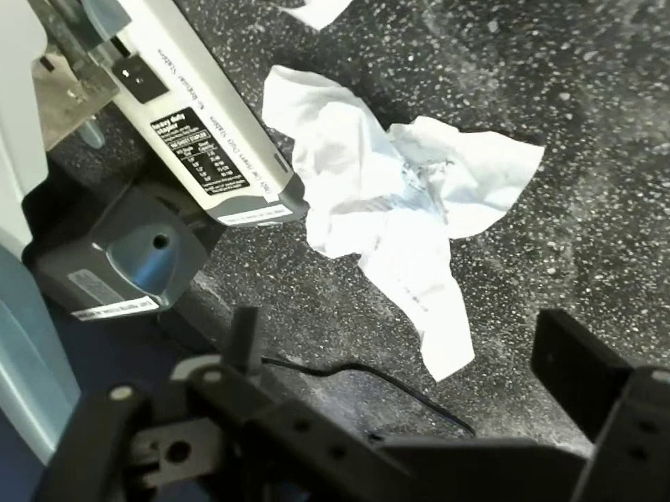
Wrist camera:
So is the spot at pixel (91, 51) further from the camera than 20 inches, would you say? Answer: no
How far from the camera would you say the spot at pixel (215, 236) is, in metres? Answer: Somewhere near 0.40 metres.
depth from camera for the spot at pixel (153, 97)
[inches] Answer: Roughly 12 inches from the viewpoint.
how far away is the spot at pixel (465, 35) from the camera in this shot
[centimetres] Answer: Roughly 24 centimetres from the viewpoint.
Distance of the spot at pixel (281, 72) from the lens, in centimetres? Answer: The spot at pixel (281, 72) sits about 28 centimetres away.
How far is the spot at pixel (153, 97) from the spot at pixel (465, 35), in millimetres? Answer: 184 millimetres or so.
